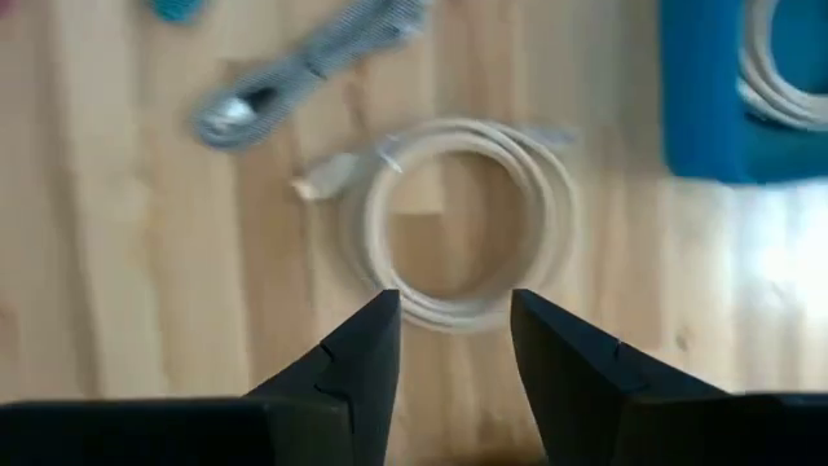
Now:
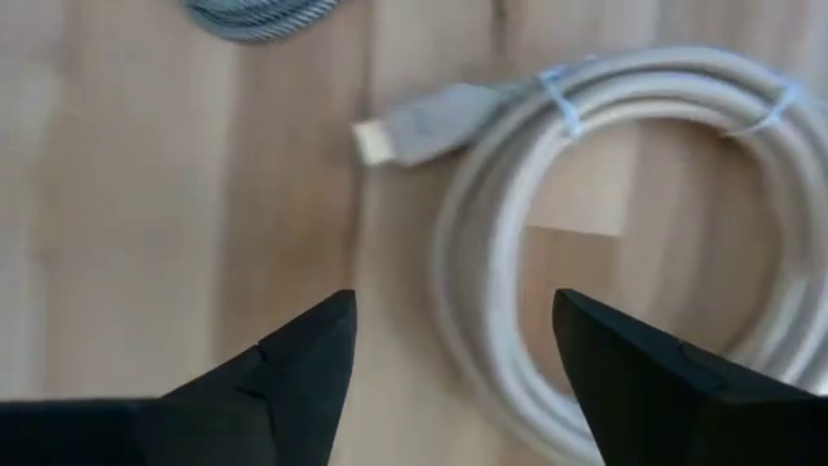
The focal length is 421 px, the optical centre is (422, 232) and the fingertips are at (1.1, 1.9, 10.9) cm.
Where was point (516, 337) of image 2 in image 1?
[392, 271]
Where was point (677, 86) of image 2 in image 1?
[447, 140]
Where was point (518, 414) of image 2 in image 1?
[411, 312]
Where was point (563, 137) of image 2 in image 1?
[396, 174]
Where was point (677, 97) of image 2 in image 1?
[449, 144]
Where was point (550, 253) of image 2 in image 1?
[406, 227]
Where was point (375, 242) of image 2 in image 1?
[318, 241]
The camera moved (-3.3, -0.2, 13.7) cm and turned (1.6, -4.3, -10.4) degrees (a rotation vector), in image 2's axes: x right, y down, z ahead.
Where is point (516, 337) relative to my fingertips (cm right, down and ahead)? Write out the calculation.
Match in image 1: (392, 271)
Lens distortion: small
With the camera's turn undone = (392, 271) rotated by (-1.6, 4.3, 10.4) degrees = (416, 279)
Parallax in x = 416 - 516 = -100 px
Pixels from centre = 416 - 422 = -6 px
Depth = (focal length * move right - pixels from centre * move ahead) / parallax = (421 * (-3.3) - (-6) * 13.7) / (-100) = (-1389.3 - (-82.2)) / (-100) = -1307.1 / (-100) = 13.1 cm
Right of the camera = (x - centre x) * depth / focal length = (516 - 422) * 13.1 / 421 = 2.9 cm
Down from the camera = (y - centre y) * depth / focal length = (337 - 232) * 13.1 / 421 = 3.3 cm
Offset = (right, down, depth) - fingertips = (2.9, 3.3, 13.1) - (1.1, 1.9, 10.9) = (1.8, 1.4, 2.2) cm
Between the fingers? no
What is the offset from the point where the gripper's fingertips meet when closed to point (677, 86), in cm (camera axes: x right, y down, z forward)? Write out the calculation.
Match in image 1: (447, 140)
Lens distortion: small
With the camera's turn undone = (447, 140) rotated by (-1.6, 4.3, 10.4) degrees = (494, 160)
Parallax in x = 494 - 677 = -183 px
Pixels from centre = 494 - 422 = 72 px
Depth = (focal length * move right - pixels from centre * move ahead) / parallax = (421 * (-3.3) - 72 * 13.7) / (-183) = (-1389.3 - 986.4) / (-183) = -2375.7 / (-183) = 13.0 cm
Right of the camera: about 8.0 cm
Down from the camera: about -4.6 cm
Offset = (right, down, depth) - fingertips = (8.0, -4.6, 13.0) - (1.1, 1.9, 10.9) = (6.9, -6.5, 2.1) cm
Between the fingers? no
